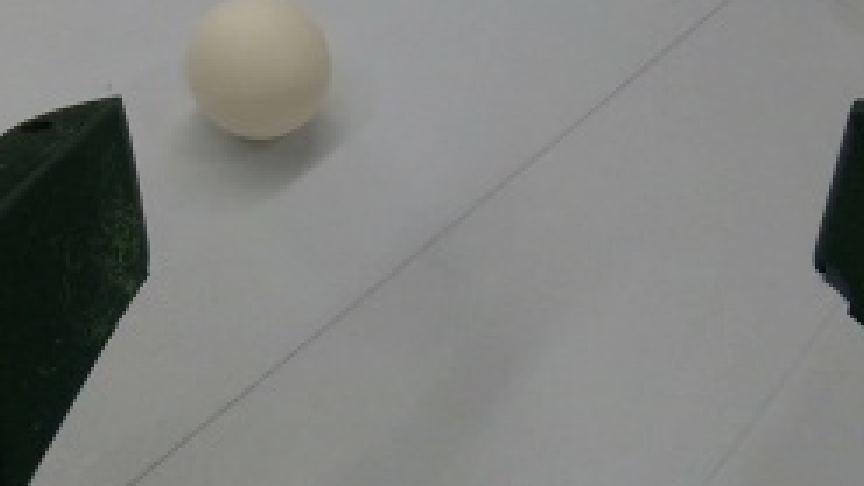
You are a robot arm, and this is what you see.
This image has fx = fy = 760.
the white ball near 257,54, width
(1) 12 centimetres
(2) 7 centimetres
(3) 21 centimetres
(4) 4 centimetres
4
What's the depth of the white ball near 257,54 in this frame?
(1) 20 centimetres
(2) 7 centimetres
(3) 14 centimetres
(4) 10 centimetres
1
